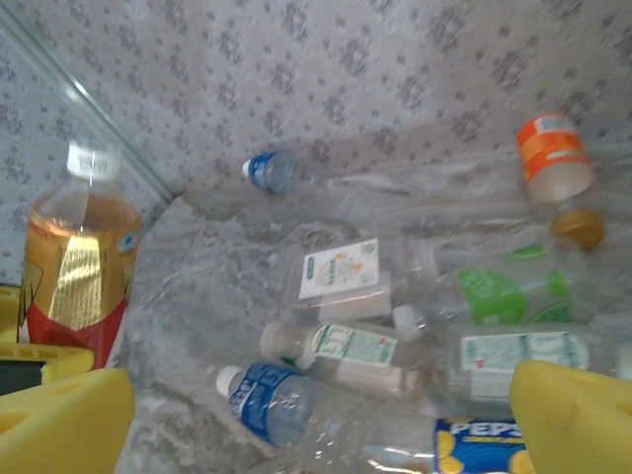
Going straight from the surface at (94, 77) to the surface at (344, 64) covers forty-nine centimetres.
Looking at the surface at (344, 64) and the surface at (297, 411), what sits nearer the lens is the surface at (297, 411).
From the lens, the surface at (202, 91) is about sixty-three centimetres away.
